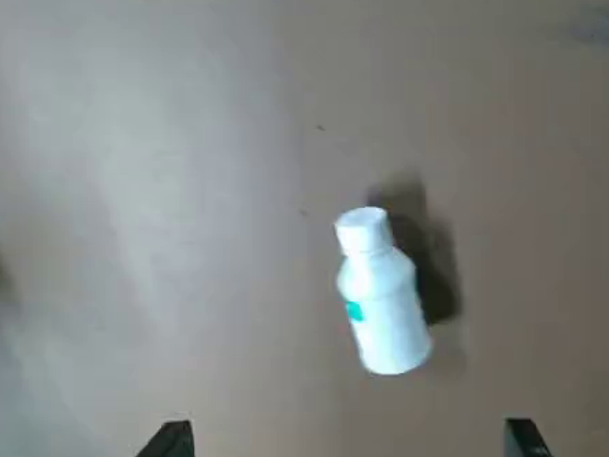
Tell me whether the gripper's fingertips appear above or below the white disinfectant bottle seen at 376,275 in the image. below
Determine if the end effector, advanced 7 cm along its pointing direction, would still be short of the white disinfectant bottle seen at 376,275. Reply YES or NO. YES
